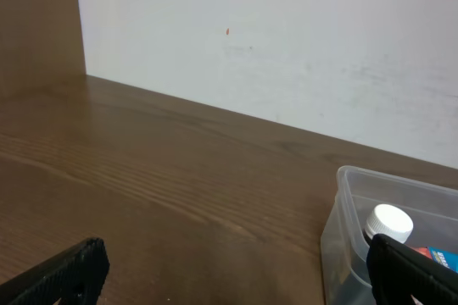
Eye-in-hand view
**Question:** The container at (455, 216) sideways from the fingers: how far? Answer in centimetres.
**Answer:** 25.0 cm right

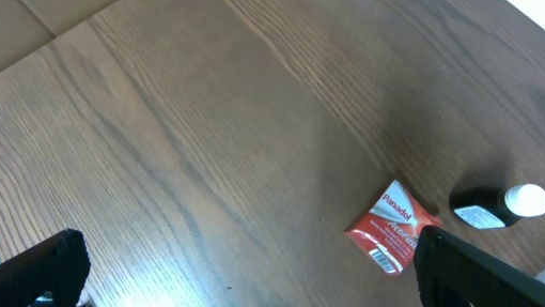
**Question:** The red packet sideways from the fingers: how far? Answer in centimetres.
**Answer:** 16.4 cm right

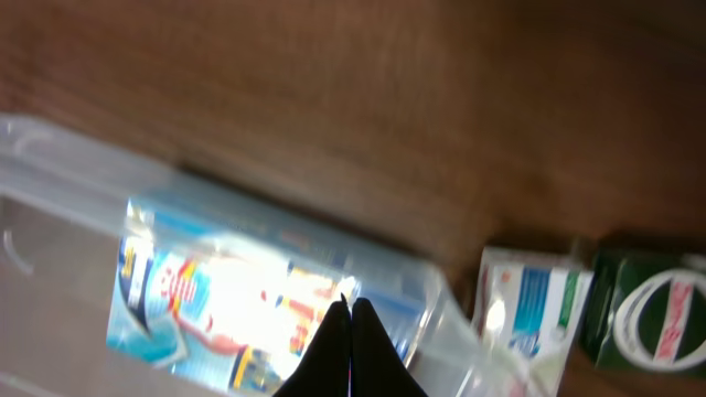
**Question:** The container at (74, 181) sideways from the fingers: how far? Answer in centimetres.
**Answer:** 18.3 cm left

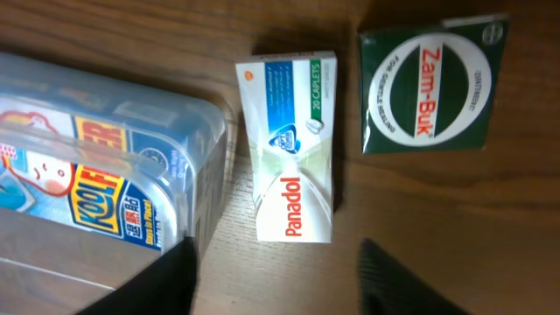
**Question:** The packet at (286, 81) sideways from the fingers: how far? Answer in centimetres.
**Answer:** 0.4 cm right

